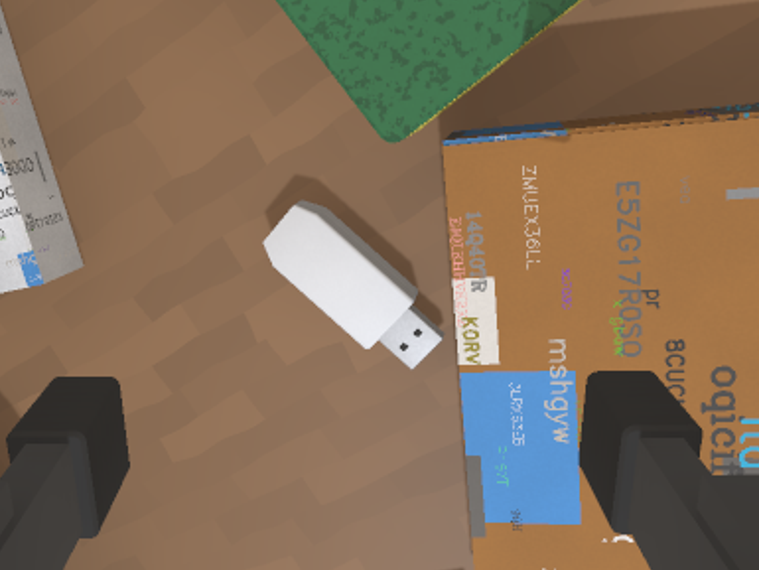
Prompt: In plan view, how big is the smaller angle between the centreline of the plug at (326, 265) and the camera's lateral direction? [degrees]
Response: around 41°

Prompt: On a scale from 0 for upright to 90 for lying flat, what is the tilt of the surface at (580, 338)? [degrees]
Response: around 90°

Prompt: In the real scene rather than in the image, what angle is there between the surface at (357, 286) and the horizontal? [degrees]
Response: around 0°

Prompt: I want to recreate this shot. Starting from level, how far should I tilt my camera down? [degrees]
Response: around 72°

